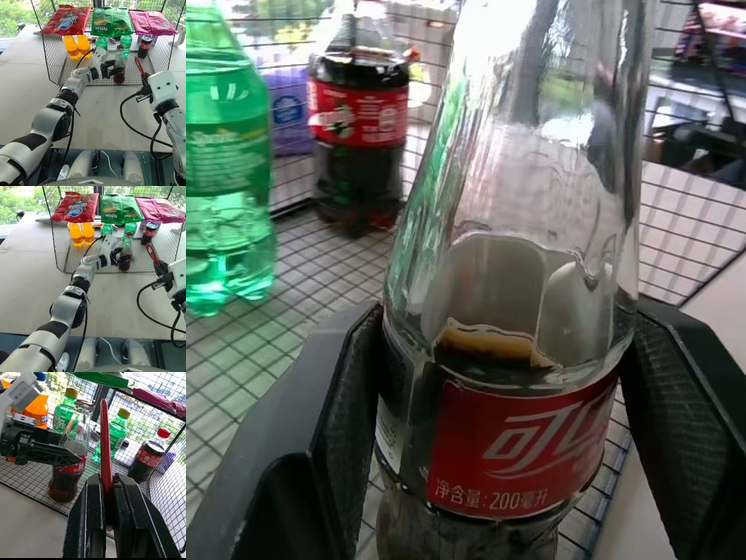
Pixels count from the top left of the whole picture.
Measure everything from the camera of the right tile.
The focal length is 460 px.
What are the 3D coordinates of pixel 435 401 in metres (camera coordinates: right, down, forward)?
(-0.005, 0.020, 0.075)

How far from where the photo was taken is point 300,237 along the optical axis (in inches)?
11.97

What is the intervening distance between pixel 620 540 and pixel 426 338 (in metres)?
0.139

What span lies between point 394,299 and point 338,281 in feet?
0.674

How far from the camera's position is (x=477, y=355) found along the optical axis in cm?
7.1

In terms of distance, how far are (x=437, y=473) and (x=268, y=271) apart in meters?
0.193

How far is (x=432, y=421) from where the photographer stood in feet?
0.251

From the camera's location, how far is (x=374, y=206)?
0.995 ft

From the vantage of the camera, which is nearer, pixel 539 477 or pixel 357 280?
pixel 539 477

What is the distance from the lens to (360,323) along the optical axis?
84mm

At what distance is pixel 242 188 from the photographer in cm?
19.9

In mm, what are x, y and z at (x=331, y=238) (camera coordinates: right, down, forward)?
(-92, -28, 310)

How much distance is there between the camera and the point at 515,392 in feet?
0.233

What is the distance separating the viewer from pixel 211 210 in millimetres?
197

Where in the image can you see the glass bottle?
[514,349]

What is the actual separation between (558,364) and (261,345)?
192 mm

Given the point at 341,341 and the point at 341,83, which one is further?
the point at 341,83

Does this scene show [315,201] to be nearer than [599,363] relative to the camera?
No
